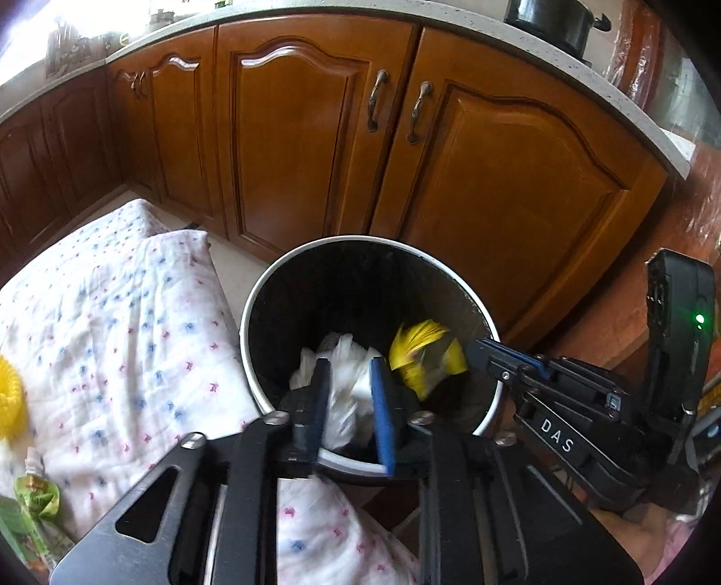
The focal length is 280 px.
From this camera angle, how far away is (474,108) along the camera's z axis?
312 millimetres

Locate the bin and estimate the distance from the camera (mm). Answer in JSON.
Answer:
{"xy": [465, 291], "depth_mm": 240}

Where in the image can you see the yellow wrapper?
(423, 355)

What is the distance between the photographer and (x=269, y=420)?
7.6cm

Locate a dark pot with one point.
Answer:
[559,22]

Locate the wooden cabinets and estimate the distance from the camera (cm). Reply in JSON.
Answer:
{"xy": [315, 134], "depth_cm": 46.7}

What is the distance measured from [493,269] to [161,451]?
0.551 metres

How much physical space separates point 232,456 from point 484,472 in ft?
0.224

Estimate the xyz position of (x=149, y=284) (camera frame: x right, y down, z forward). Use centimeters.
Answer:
(-18.4, -1.1, 21.2)

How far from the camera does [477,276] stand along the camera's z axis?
506 millimetres

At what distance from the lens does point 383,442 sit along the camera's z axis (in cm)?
7.5

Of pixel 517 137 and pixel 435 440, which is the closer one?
pixel 435 440

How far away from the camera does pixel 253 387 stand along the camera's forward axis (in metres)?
0.148

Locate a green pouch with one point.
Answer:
(35,495)

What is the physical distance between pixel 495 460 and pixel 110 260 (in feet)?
1.147

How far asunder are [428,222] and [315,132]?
0.901 ft

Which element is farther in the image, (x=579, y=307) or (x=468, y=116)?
(x=579, y=307)

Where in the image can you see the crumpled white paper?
(347, 360)

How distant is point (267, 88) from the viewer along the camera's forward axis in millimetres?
432

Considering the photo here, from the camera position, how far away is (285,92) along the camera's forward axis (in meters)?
0.425

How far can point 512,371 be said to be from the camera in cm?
13.6

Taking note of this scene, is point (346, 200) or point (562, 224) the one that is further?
point (346, 200)

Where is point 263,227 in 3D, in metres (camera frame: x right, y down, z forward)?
(-0.231, -0.190, 0.731)
